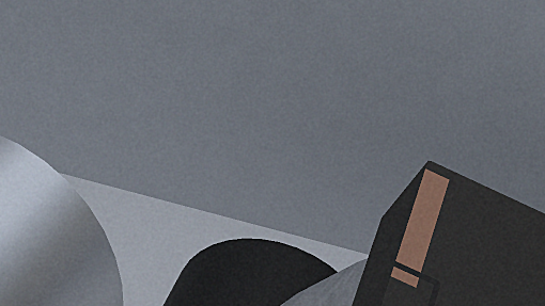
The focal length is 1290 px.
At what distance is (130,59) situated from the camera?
43.1cm

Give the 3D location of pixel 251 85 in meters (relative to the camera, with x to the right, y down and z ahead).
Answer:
(-0.007, -0.022, 0.423)

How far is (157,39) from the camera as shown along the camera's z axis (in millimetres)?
423

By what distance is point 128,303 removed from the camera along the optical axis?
42.2 cm

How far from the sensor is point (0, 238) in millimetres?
245

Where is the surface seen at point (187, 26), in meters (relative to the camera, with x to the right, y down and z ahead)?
(-0.027, -0.041, 0.416)

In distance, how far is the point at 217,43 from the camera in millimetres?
417

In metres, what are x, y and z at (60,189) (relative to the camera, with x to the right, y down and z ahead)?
(-0.043, 0.007, 0.266)

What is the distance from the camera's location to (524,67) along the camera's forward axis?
0.388 metres

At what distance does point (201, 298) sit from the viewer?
1.138 feet

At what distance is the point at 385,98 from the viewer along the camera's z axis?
1.345 feet

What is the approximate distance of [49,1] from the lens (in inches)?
16.82
